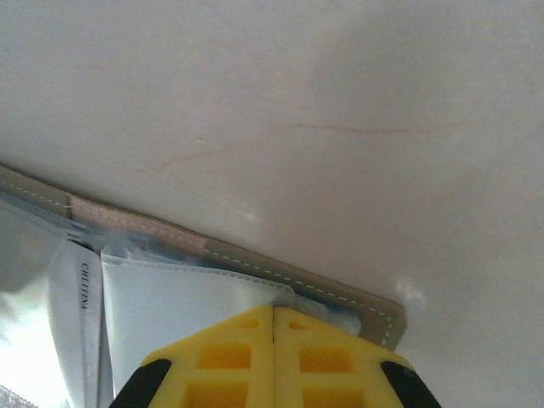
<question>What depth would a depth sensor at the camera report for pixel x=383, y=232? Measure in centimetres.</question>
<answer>~8.2 centimeters</answer>
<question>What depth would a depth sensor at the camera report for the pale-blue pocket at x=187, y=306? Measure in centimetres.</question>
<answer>~9.9 centimeters</answer>
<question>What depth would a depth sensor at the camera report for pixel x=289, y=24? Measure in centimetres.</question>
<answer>~7.1 centimeters</answer>
